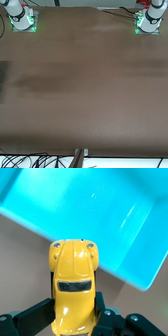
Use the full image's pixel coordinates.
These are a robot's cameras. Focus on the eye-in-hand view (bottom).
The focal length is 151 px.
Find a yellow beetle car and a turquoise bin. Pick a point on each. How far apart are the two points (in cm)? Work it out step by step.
Yellow beetle car: pixel (73, 283), depth ≈ 12.9 cm
Turquoise bin: pixel (75, 201), depth ≈ 32.1 cm
Offset across the image ≈ 12.6 cm
Depth offset = 32.1 - 12.9 = 19.2 cm
Straight-line distance = √(offset across the image² + depth offset²) = √(12.6² + 19.2²) = 23.0 cm
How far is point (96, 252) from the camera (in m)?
0.15
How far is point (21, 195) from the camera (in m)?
0.28
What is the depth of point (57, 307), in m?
0.13
